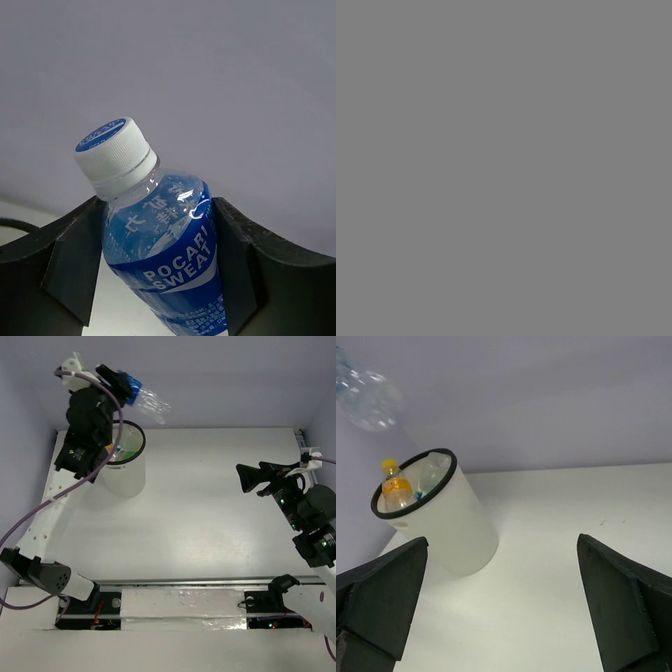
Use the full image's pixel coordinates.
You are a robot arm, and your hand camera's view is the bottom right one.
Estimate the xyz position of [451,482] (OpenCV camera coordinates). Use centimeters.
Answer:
(-9.8, -4.0, 51.8)

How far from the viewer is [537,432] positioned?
2.367 ft

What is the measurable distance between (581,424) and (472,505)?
320mm

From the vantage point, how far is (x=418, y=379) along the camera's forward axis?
760 millimetres

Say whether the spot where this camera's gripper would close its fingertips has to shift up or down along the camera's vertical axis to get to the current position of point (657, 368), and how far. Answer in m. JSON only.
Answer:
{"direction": "up", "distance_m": 0.267}

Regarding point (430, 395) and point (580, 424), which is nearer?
point (580, 424)

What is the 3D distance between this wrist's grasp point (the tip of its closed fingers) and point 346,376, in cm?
28.5

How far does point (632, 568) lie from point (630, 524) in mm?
512

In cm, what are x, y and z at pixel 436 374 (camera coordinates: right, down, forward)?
(-17.6, -33.7, 72.4)

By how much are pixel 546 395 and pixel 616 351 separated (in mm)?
174

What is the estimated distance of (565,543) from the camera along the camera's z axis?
59.4cm

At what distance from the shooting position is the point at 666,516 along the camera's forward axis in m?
0.536

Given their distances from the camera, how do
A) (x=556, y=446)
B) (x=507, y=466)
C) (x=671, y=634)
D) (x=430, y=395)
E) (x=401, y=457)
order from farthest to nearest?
1. (x=401, y=457)
2. (x=507, y=466)
3. (x=430, y=395)
4. (x=556, y=446)
5. (x=671, y=634)

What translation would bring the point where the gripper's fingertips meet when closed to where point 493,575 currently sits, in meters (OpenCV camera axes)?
(-0.021, 0.139, 0.467)

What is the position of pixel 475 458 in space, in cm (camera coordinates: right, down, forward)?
(-9.2, -15.0, 91.2)

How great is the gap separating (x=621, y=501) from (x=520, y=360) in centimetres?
38.0

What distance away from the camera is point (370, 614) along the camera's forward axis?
0.091 metres

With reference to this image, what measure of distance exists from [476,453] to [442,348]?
316 mm

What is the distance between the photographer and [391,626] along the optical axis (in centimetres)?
10.6

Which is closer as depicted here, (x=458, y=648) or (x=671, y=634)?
(x=671, y=634)

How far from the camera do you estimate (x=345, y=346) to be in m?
0.785

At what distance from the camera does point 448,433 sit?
876mm

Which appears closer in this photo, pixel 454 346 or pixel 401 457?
pixel 454 346

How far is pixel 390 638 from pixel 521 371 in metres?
0.620

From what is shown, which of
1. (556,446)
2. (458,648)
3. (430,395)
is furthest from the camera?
(430,395)

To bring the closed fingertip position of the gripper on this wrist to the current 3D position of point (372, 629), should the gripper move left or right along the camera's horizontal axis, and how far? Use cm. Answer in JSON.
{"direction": "left", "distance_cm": 4.3}

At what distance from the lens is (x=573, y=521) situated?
627mm
